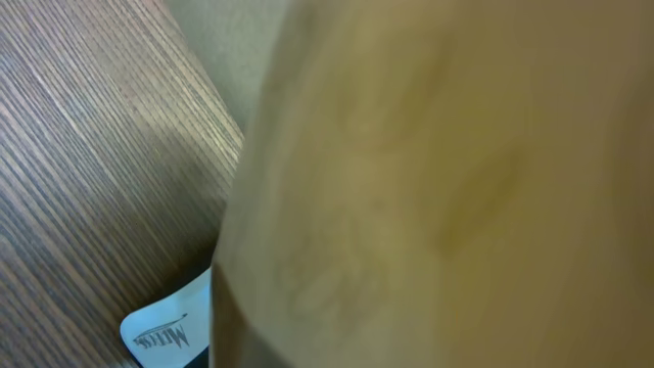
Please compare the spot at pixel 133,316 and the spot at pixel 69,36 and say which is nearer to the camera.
spot at pixel 133,316
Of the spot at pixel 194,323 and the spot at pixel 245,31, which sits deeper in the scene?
spot at pixel 245,31
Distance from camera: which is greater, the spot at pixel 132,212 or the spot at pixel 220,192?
spot at pixel 220,192
